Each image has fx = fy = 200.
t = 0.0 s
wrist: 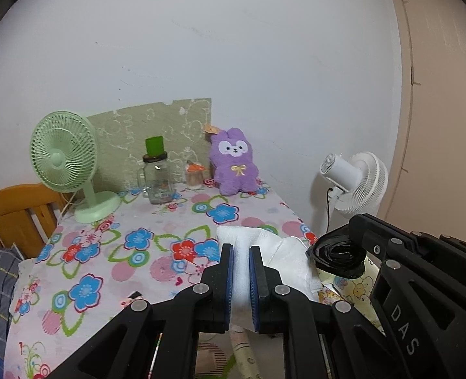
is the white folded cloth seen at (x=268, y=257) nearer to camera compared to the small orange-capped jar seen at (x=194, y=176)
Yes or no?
yes

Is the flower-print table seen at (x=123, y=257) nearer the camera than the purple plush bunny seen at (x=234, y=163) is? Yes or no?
yes

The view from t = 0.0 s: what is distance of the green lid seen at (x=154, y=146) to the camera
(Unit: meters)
0.497

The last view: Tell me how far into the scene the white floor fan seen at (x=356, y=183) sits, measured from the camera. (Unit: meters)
0.660

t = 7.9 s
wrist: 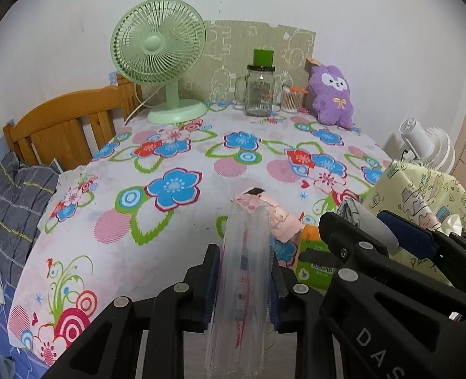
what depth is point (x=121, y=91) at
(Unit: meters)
0.522

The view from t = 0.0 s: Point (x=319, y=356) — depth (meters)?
0.039

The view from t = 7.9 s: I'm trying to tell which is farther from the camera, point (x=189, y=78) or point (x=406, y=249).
point (x=189, y=78)

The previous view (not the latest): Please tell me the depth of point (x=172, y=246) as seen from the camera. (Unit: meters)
0.396

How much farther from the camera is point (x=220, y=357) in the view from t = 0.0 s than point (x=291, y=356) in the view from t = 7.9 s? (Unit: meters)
0.072

